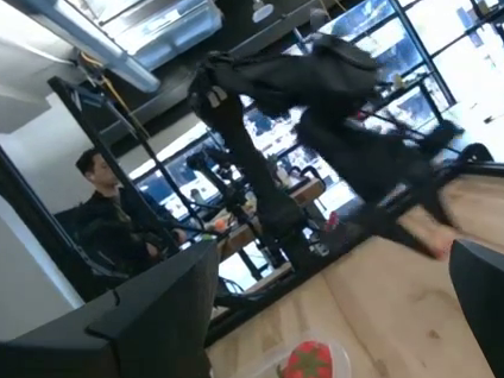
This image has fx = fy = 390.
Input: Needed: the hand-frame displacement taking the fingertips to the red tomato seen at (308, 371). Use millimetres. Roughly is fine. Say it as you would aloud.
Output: Eleven millimetres to the left, two hundred sixty-five millimetres down and two hundred sixteen millimetres forward
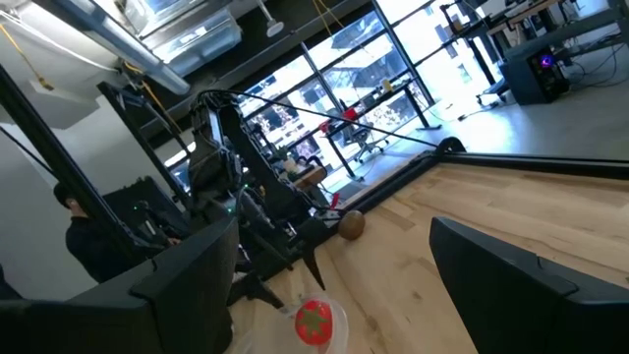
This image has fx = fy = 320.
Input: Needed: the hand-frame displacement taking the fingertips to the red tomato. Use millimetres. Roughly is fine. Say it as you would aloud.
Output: Eleven millimetres to the left, two hundred sixty millimetres down and two hundred twenty-two millimetres forward
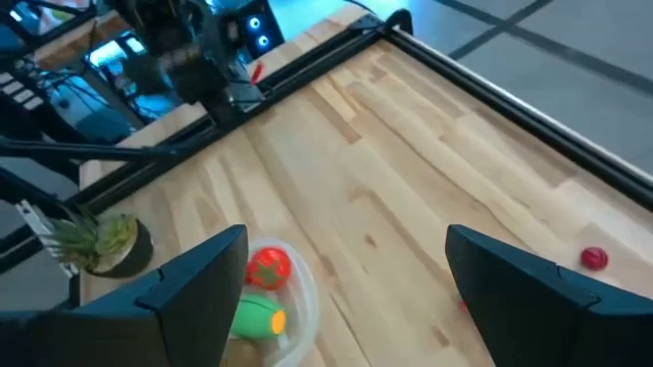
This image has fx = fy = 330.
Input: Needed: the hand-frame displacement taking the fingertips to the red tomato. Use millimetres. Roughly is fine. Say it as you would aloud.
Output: Eighty-one millimetres to the left, one hundred eighty-eight millimetres down and two hundred fifty-five millimetres forward
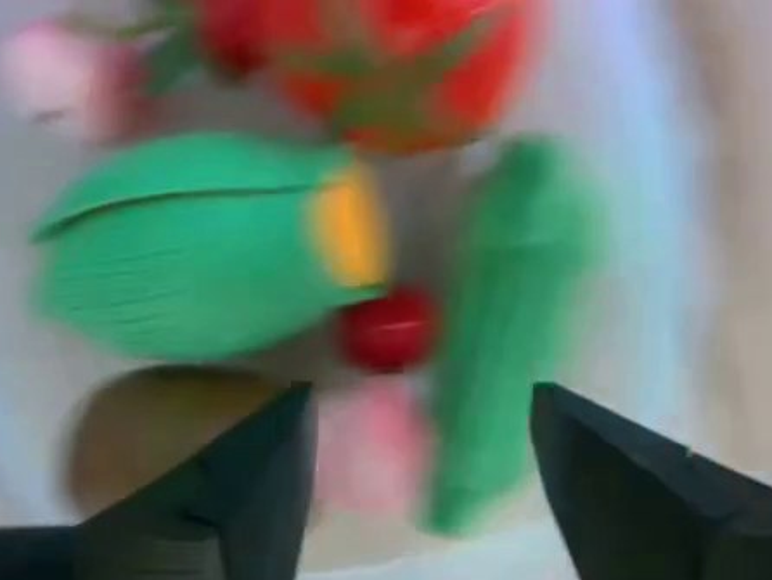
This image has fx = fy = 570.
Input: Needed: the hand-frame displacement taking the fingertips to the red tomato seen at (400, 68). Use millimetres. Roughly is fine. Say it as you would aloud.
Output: Eight millimetres to the left, sixty-one millimetres up and fifteen millimetres forward
